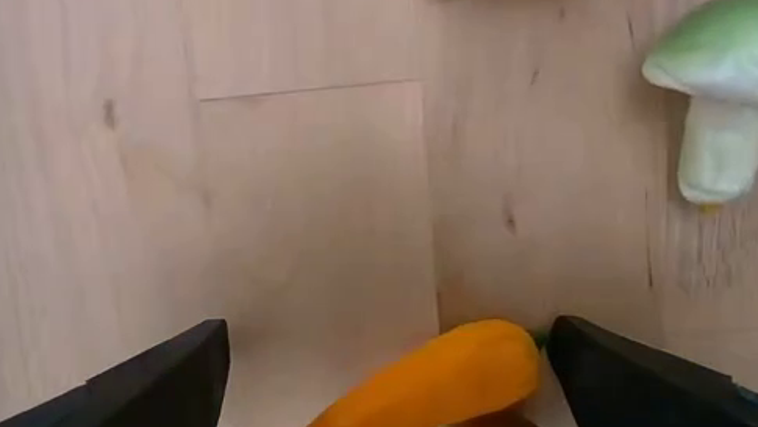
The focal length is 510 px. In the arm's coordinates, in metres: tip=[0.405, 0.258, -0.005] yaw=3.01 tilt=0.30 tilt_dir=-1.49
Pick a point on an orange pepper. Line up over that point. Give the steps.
Orange pepper: at (421, 387)
Going straight down, the gripper lands at: (400, 348)
Error right in the image: about 0.002 m
Error up in the image: about -0.003 m
Image right, in the arm's axes = (cos(yaw), sin(yaw)) = (cos(3.01), sin(3.01)) = (-0.991, 0.131)
Image up, in the arm's axes = (-sin(yaw), cos(yaw)) = (-0.131, -0.991)
Move = error right * image right + error up * image up = 0.002 * (-0.991, 0.131) + (-0.003) * (-0.131, -0.991) = (-0.002, 0.003) m
New position = tip + move = (0.405, 0.258) + (-0.002, 0.003) = (0.403, 0.261) m
Length of the move = sqrt((-0.002)^2 + 0.003^2) = 0.004 m
Lined up to begin with (within 0.02 m)? 0.004 < 0.02, so yes
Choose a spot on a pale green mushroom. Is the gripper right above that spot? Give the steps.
Pale green mushroom: at (729, 83)
Going straight down, the gripper lands at: (400, 348)
Error right in the image: about 0.052 m
Error up in the image: about 0.048 m
Image right, in the arm's axes = (cos(yaw), sin(yaw)) = (cos(3.01), sin(3.01)) = (-0.991, 0.131)
Image up, in the arm's axes = (-sin(yaw), cos(yaw)) = (-0.131, -0.991)
Move = error right * image right + error up * image up = 0.052 * (-0.991, 0.131) + 0.048 * (-0.131, -0.991) = (-0.058, -0.041) m
New position = tip + move = (0.405, 0.258) + (-0.058, -0.041) = (0.347, 0.217) m
Length of the move = sqrt((-0.058)^2 + (-0.041)^2) = 0.071 m
Lined up (within 0.02 m)? 0.071 >= 0.02, so no
